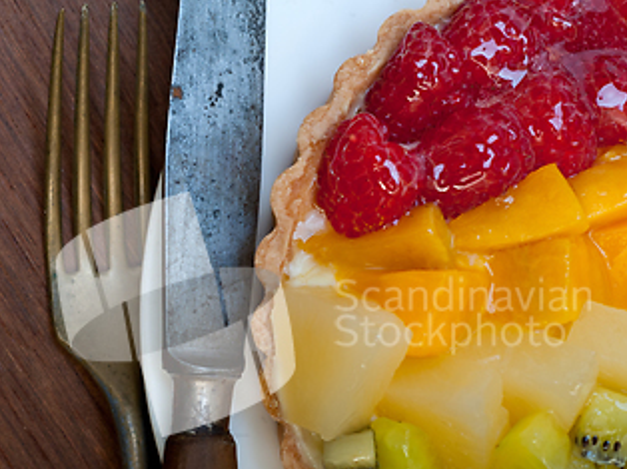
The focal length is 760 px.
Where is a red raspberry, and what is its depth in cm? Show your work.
Location: (366, 178)
Endpoints: (362, 234), (366, 112)
Span in the image = sqrt((366 - 362)^2 + (234 - 112)^2) = 122 px
Real span: about 2.0 cm
Distance = focal length * real span / span in the image = 760 * 2.0 / 122 = 12.5 cm
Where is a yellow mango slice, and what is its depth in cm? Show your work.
Location: (390, 244)
Endpoints: (308, 252), (450, 238)
Span in the image = sqrt((450 - 308)^2 + (252 - 238)^2) = 143 px
Real span: about 2.3 cm
Distance = focal length * real span / span in the image = 760 * 2.3 / 143 = 12.2 cm
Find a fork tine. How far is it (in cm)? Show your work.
Location: (52, 152)
Endpoints: (50, 282), (62, 8)
Span in the image = sqrt((62 - 50)^2 + (282 - 8)^2) = 274 px
Real span: about 5.5 cm
Distance = focal length * real span / span in the image = 760 * 5.5 / 274 = 15.3 cm
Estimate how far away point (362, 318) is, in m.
0.119
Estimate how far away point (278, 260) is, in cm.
13.2
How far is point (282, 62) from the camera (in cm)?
15.4
